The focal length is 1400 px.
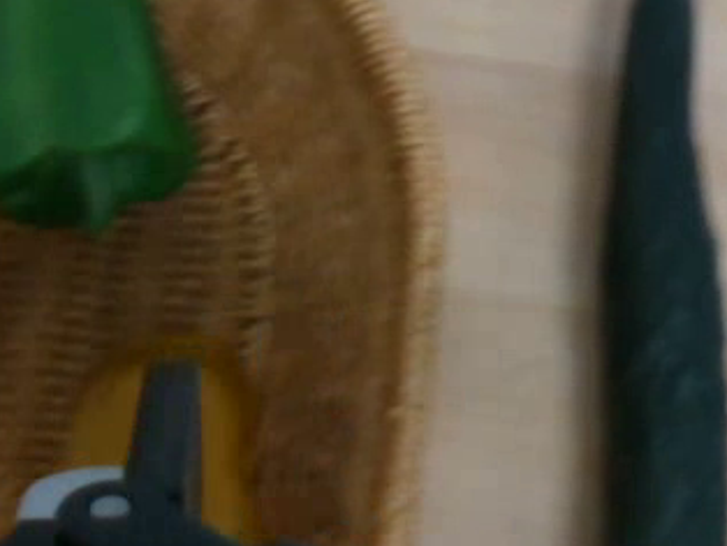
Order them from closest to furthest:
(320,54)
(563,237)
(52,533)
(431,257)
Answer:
(52,533)
(431,257)
(320,54)
(563,237)

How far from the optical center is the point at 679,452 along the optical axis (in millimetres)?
384

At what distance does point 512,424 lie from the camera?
412 millimetres

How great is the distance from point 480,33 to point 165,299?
127mm

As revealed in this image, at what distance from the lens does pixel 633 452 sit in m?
0.388

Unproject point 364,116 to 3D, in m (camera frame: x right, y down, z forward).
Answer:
(0.000, -0.042, 0.371)

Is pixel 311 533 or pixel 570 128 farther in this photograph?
pixel 570 128

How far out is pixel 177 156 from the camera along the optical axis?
1.228 feet

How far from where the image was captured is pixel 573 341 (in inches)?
16.41

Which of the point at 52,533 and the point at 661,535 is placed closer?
the point at 52,533

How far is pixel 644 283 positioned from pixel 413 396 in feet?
0.301

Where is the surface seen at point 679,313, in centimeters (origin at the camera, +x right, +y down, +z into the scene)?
(8.6, 1.1, 39.2)

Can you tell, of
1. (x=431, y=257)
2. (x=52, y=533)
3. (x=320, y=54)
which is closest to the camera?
(x=52, y=533)

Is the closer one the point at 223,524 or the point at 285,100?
the point at 223,524

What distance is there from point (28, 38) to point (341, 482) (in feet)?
0.468

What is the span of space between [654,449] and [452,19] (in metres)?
0.144

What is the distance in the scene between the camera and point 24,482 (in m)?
0.401

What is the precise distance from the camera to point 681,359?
15.32 inches

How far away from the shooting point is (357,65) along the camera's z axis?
36.5cm

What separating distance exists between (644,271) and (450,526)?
91mm

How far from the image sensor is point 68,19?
358 millimetres

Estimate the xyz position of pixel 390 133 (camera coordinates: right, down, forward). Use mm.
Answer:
(7, -36, 357)
